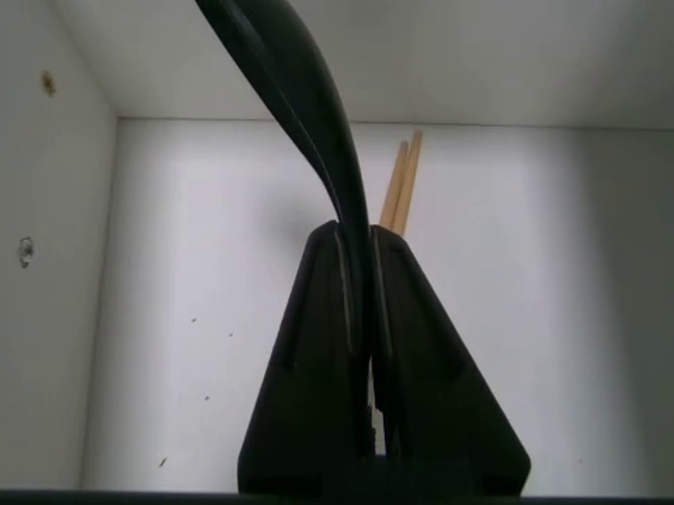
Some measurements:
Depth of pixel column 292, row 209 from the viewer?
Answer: 232 millimetres
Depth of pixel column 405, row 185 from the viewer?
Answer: 244 millimetres
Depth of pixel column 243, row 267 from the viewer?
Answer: 217 millimetres
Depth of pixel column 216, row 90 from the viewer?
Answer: 220 millimetres
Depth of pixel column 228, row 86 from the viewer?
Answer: 218 millimetres
